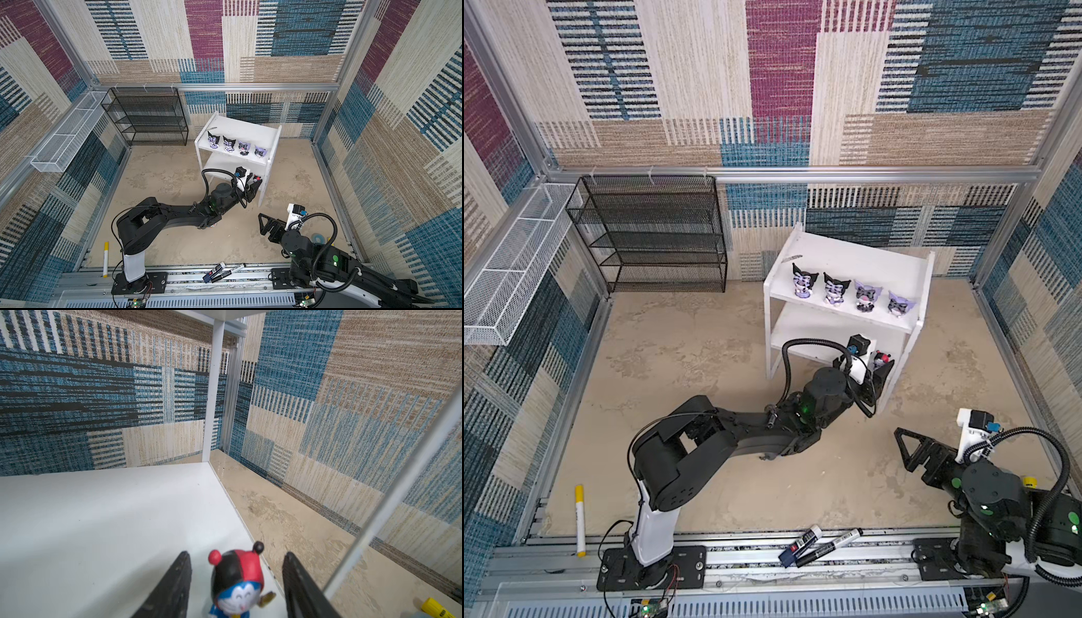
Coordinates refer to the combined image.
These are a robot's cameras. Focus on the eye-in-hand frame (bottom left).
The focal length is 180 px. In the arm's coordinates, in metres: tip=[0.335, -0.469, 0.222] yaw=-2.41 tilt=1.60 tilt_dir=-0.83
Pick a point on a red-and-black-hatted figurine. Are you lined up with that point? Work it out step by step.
Red-and-black-hatted figurine: at (235, 581)
Where the gripper would land if it went straight down: (239, 563)
Gap right in the image ~ -0.004 m
Gap up in the image ~ -0.012 m
Image right, in the arm's axes = (cos(yaw), sin(yaw)) = (cos(-2.41), sin(-2.41)) = (-0.744, -0.668)
Image up, in the arm's axes = (-sin(yaw), cos(yaw)) = (0.668, -0.744)
Move = gap right * image right + gap up * image up = -0.004 * (-0.744, -0.668) + (-0.012) * (0.668, -0.744) = (-0.005, 0.012) m
New position = tip + move = (0.335, -0.469) + (-0.005, 0.012) = (0.330, -0.457) m
Distance to move = sqrt((-0.005)**2 + 0.012**2) = 0.013 m
Lined up (within 0.02 m)? 0.013 < 0.02, so yes
